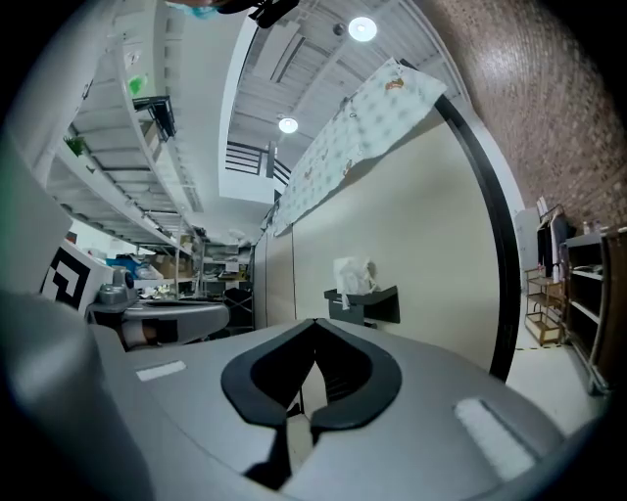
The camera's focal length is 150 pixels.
Depth difference? the spot at pixel (253, 295) vs. the spot at pixel (401, 246). Report lengths in meters. Leave out the unit.
2.08
Which is the more faraway one, the spot at pixel (253, 311) or the spot at pixel (303, 127)?
spot at pixel (303, 127)
Tell me how far into the scene the spot at pixel (242, 305) sits, measured from the camera. Report lengths in meters. Leave out the unit.
2.30
